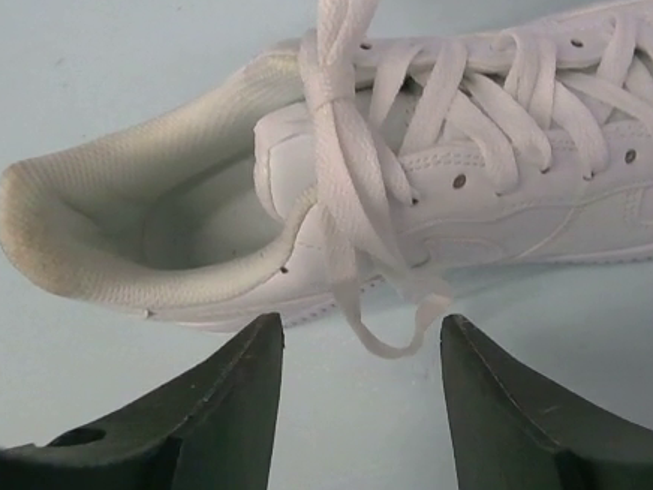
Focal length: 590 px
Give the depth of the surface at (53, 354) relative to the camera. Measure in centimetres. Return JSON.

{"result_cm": 30.4}

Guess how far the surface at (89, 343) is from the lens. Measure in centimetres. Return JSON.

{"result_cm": 29.8}

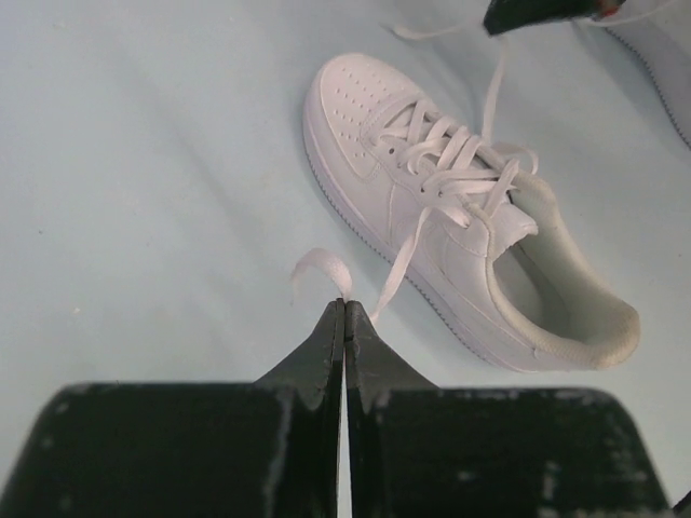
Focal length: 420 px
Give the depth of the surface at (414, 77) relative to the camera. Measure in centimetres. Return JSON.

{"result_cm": 36.8}

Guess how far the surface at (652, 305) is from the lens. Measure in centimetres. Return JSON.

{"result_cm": 34.2}

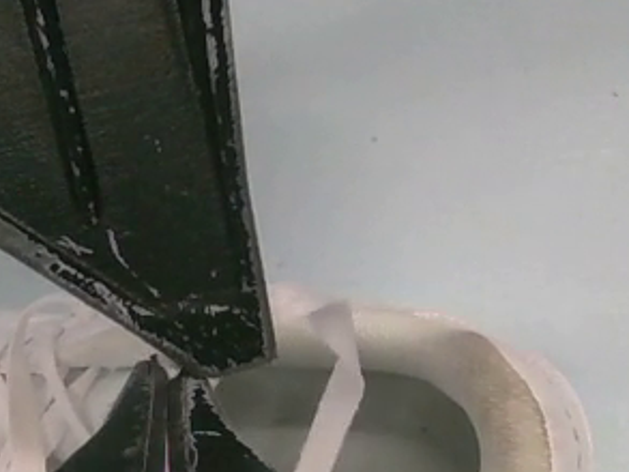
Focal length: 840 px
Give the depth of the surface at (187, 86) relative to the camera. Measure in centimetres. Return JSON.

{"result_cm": 12.1}

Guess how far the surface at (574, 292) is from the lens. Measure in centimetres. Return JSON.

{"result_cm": 28.1}

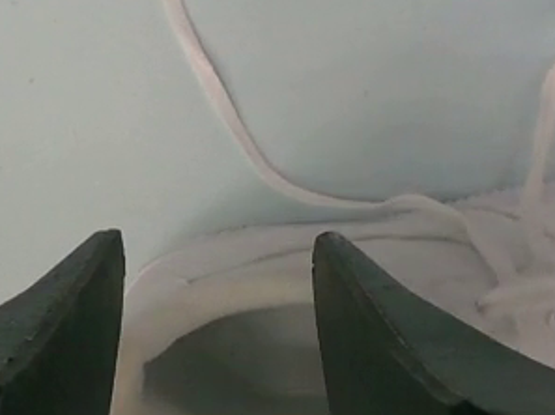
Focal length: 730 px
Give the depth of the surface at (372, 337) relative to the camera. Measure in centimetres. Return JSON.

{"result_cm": 9.5}

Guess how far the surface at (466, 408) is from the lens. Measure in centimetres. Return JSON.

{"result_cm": 6.5}

